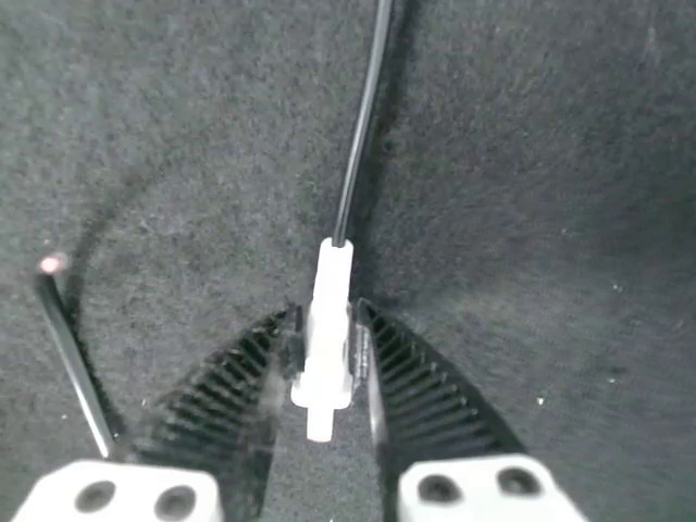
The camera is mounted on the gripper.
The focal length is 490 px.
Which is the closer of the two, the slim white plug at (327,364) or pixel (477,409)?
Pixel (477,409)
Can you see whether pixel (673,501) or pixel (410,103) is farther from the camera?
Pixel (673,501)
Based on this photo, what's the distance between pixel (673,501) and the slim white plug at (327,364)?
4.9 inches
